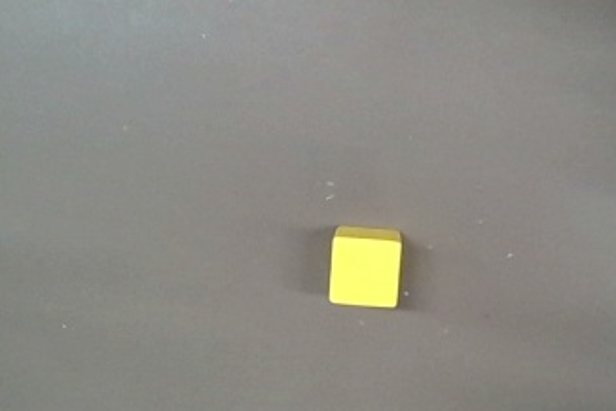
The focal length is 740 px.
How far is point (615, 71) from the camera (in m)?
0.56
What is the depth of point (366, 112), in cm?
57.1
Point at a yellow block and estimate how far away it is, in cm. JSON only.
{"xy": [364, 273], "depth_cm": 53.5}
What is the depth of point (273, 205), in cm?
58.1
